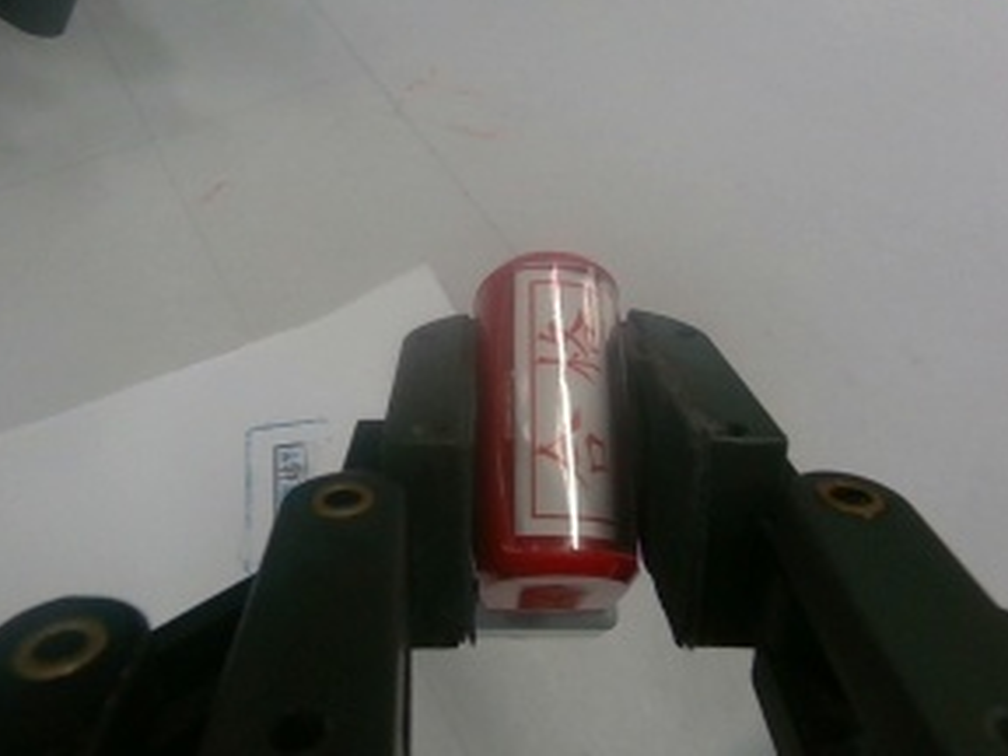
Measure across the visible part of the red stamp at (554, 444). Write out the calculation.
Actual size ~ 4.9 cm
Opposite edges: (552, 253), (557, 624)
Apparent size = sqrt((557 - 552)**2 + (624 - 253)**2) = 371 px
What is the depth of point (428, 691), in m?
0.181
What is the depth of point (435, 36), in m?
0.337
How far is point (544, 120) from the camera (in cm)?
30.5
